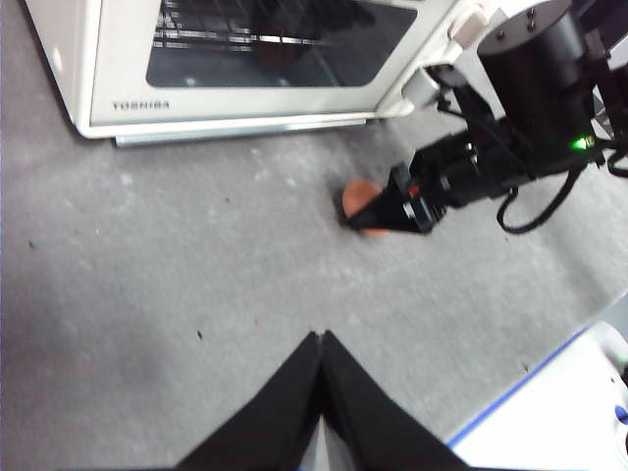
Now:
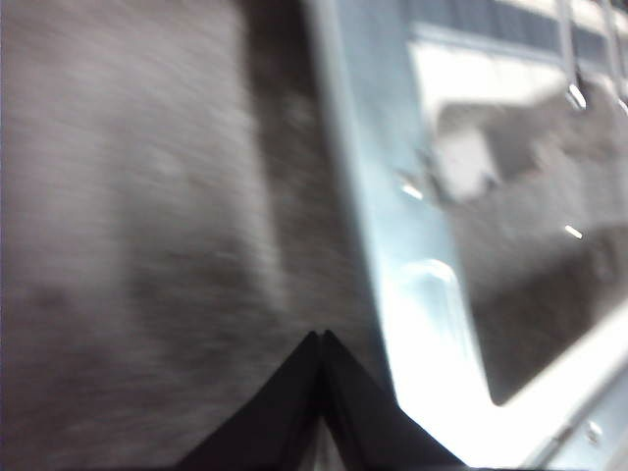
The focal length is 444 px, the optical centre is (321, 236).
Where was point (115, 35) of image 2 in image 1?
[48, 169]
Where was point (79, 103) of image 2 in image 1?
[37, 191]
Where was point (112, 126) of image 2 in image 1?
[49, 196]
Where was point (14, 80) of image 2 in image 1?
[14, 188]
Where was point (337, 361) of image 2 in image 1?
on the gripper
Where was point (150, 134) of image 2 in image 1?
[64, 197]
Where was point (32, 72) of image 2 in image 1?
[20, 185]
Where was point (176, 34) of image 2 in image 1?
[73, 164]
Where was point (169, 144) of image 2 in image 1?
[72, 199]
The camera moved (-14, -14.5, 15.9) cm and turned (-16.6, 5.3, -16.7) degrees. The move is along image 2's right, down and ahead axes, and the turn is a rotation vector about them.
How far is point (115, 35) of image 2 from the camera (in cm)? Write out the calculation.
In image 1: (48, 169)
Lens distortion: small
Without the rotation = (48, 169) rotated by (16.6, -5.3, 16.7) degrees = (7, -83)
Parallax in y = -83 - 35 = -118 px
Pixels from centre = -83 - 236 = -319 px
Depth = (focal length · move down - pixels from centre · move ahead) / parallax = (444 · (-14.5) - (-319) · 15.9) / (-118) = (-6438 - (-5072.1)) / (-118) = -1365.9 / (-118) = 11.6 cm
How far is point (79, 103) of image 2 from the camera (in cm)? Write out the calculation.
In image 1: (37, 191)
Lens distortion: small
Without the rotation = (37, 191) rotated by (16.6, -5.3, 16.7) degrees = (-10, -59)
Parallax in y = -59 - 103 = -162 px
Pixels from centre = -59 - 236 = -295 px
Depth = (focal length · move down - pixels from centre · move ahead) / parallax = (444 · (-14.5) - (-295) · 15.9) / (-162) = (-6438 - (-4690.5)) / (-162) = -1747.5 / (-162) = 10.8 cm
